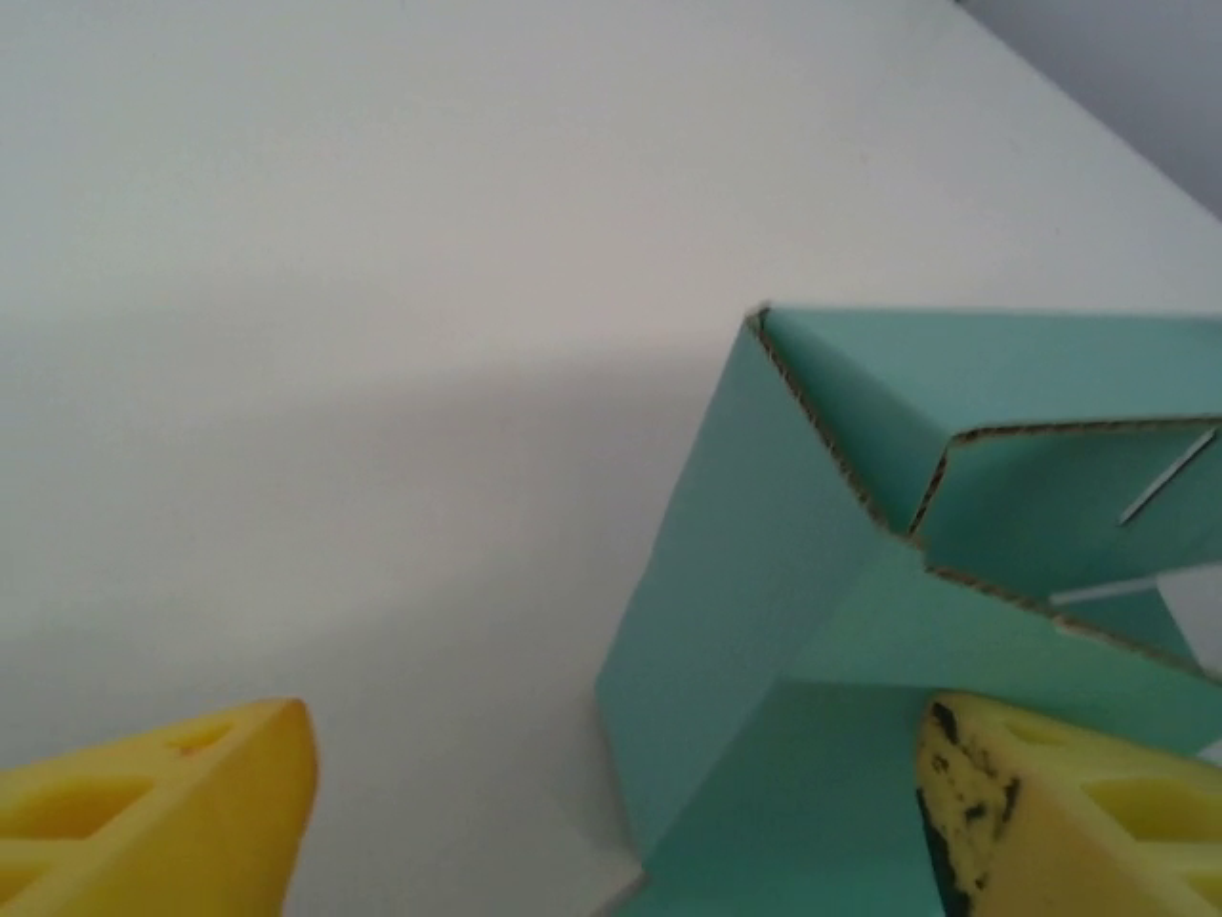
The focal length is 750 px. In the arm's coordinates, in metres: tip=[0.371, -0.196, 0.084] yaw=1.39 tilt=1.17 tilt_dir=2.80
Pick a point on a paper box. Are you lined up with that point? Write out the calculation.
Paper box: pixel (764, 575)
Going straight down, the gripper lands at: (493, 853)
Offset right in the picture: about 0.013 m
Offset up in the picture: about 0.017 m
Picture right, in the arm's axes = (cos(yaw), sin(yaw)) = (cos(1.39), sin(1.39)) = (0.180, 0.984)
Picture up, in the arm's axes = (-sin(yaw), cos(yaw)) = (-0.984, 0.180)
Move = offset right * picture right + offset up * picture up = 0.013 * (0.180, 0.984) + 0.017 * (-0.984, 0.180) = (-0.014, 0.016) m
Target = tip + move = (0.371, -0.196) + (-0.014, 0.016) = (0.357, -0.180) m
Distance to move = sqrt((-0.014)^2 + 0.016^2) = 0.021 m
Lined up (within 0.02 m)? 0.021 >= 0.02, so no
